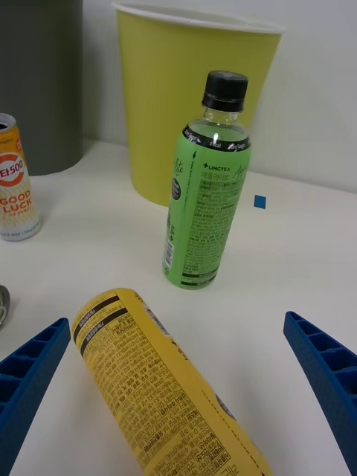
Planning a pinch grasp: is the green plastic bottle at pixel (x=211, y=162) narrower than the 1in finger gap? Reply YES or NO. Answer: NO
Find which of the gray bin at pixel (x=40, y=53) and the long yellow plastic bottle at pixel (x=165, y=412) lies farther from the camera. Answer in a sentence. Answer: That's the gray bin.
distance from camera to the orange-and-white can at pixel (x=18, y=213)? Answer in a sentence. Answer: It's 12.8in away.
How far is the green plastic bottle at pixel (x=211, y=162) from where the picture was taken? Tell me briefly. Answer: Looks like 8.7in.
